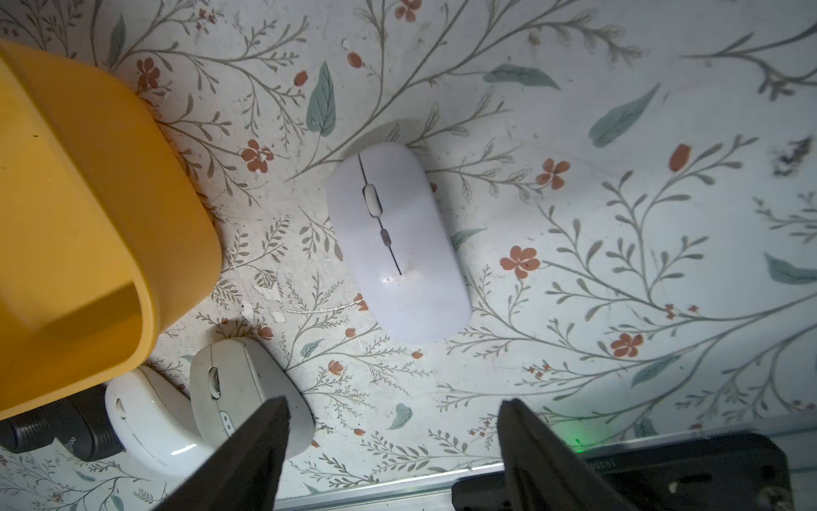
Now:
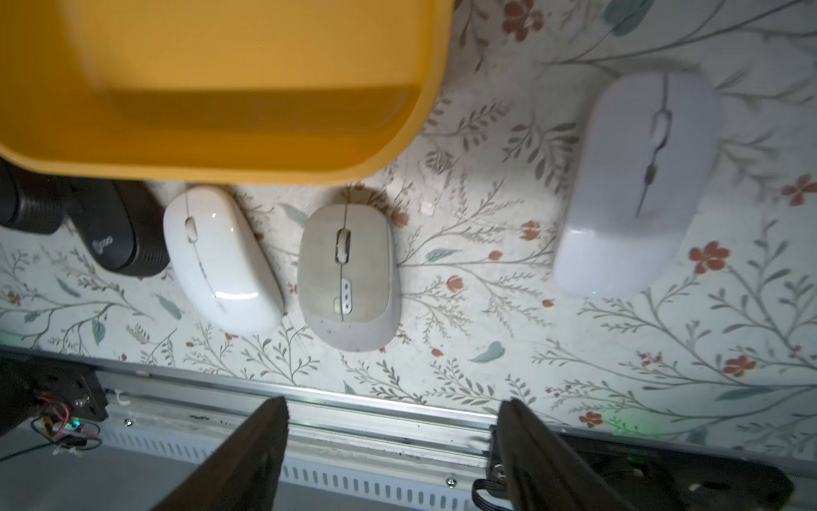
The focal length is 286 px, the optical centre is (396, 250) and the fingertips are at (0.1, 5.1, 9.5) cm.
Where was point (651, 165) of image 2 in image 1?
[382, 229]
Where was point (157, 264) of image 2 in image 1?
[118, 441]
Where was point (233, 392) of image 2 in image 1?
out of view
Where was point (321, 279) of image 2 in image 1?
[209, 418]
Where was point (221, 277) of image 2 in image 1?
[155, 439]
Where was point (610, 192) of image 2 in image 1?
[371, 261]
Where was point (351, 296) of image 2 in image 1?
[232, 425]
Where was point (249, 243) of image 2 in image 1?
[168, 401]
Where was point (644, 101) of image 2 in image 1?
[353, 183]
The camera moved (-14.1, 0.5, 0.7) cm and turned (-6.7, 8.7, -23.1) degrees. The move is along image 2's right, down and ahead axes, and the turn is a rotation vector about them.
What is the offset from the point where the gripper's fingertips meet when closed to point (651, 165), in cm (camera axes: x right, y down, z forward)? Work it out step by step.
Match in image 1: (382, 229)
Lens distortion: small
Without the rotation = (382, 229) rotated by (6.7, -8.7, 23.1) degrees = (355, 182)
Disparity in x = 355 - 651 = -296 px
Pixels from centre = 355 - 396 = -41 px
Depth = (focal length × move right - pixels from centre × move ahead) / disparity = (286 × (-14.1) - (-41) × 0.7) / (-296) = (-4032.6 - (-28.7)) / (-296) = -4003.9 / (-296) = 13.5 cm
Right of the camera ≈ 12.1 cm
Down from the camera ≈ -3.8 cm
Offset = (right, down, depth) - fingertips = (12.1, -3.8, 13.5) - (0.1, 5.1, 9.5) = (12.0, -8.9, 4.0) cm
Is that point where the fingertips would close? no
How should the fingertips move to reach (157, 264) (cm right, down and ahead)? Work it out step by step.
Match in image 1: (118, 441)
Lens distortion: small
Without the rotation = (118, 441) rotated by (6.7, -8.7, 23.1) degrees = (-22, 282)
Disparity in x = -22 - 157 = -179 px
Pixels from centre = -22 - 396 = -418 px
Depth = (focal length × move right - pixels from centre × move ahead) / disparity = (286 × (-14.1) - (-418) × 0.7) / (-179) = (-4032.6 - (-292.6)) / (-179) = -3740 / (-179) = 20.9 cm
Right of the camera = (x - centre x) × depth / focal length = (157 - 396) × 20.9 / 286 = -17.5 cm
Down from the camera = (y - centre y) × depth / focal length = (264 - 250) × 20.9 / 286 = 1.0 cm
Offset = (right, down, depth) - fingertips = (-17.5, 1.0, 20.9) - (0.1, 5.1, 9.5) = (-17.6, -4.1, 11.4) cm
Is that point where the fingertips would close? no
